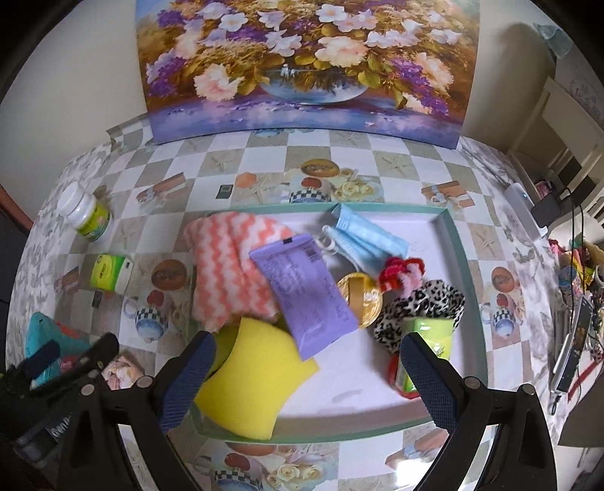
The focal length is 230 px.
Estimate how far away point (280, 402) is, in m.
0.163
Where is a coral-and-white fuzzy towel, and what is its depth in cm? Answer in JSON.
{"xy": [231, 289], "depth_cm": 18.9}
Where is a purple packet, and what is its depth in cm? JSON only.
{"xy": [317, 314], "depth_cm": 18.4}
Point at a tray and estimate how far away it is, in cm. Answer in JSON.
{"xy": [349, 401], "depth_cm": 19.0}
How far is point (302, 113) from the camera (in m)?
0.323
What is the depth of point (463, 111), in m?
0.280
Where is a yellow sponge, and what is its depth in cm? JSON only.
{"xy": [244, 397], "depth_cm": 15.5}
